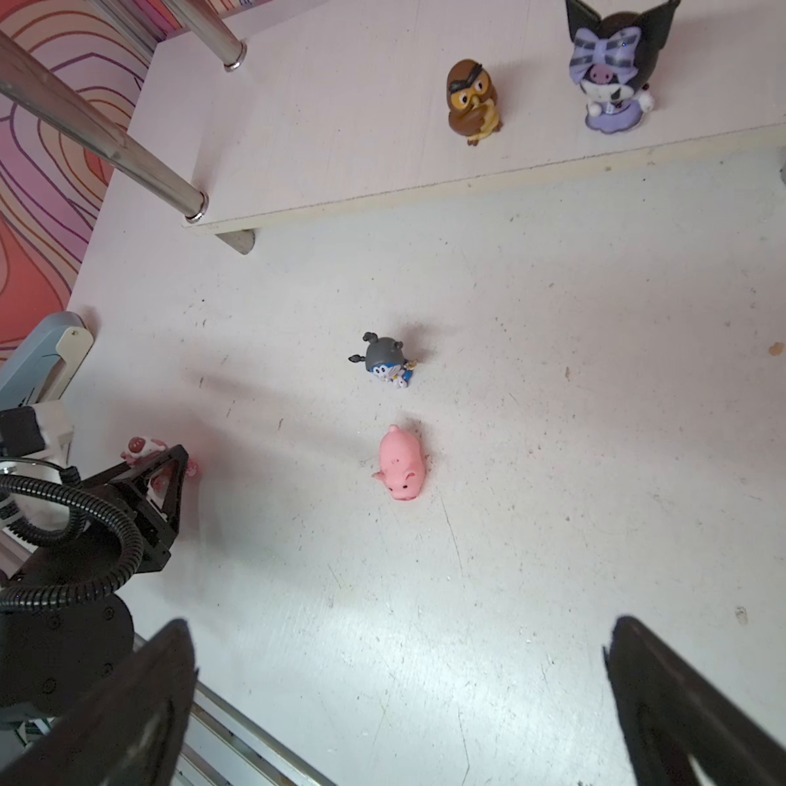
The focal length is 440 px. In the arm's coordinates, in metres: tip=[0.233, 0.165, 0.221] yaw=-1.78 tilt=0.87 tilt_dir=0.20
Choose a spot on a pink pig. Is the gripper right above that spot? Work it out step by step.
Pink pig: at (401, 466)
Where the gripper would land: (544, 581)
Error right in the image ~ -0.088 m
Error up in the image ~ 0.069 m
Image right, in the arm's axes = (cos(yaw), sin(yaw)) = (cos(-1.78), sin(-1.78)) = (-0.208, -0.978)
Image up, in the arm's axes = (-sin(yaw), cos(yaw)) = (0.978, -0.208)
Move = error right * image right + error up * image up = -0.088 * (-0.208, -0.978) + 0.069 * (0.978, -0.208) = (0.086, 0.072) m
Target = tip + move = (0.233, 0.165) + (0.086, 0.072) = (0.319, 0.237) m
Distance to move = sqrt(0.086**2 + 0.072**2) = 0.112 m
Lined up (within 0.02 m)? 0.112 >= 0.02, so no
